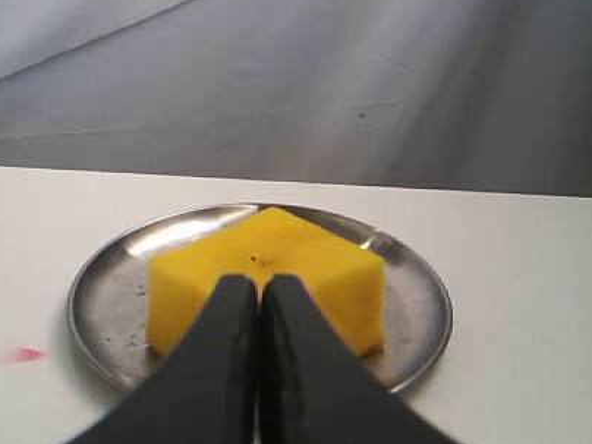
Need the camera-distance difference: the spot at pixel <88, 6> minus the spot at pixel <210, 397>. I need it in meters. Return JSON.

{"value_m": 1.046}

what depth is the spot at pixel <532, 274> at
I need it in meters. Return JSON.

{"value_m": 0.584}

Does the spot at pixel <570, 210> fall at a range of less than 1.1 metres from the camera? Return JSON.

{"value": true}

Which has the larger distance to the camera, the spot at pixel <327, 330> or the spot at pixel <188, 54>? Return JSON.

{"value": "spot at pixel <188, 54>"}

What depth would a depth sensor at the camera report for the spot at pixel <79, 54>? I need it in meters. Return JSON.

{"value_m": 1.160}

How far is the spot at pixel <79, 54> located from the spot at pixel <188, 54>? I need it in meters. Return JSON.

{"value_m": 0.179}

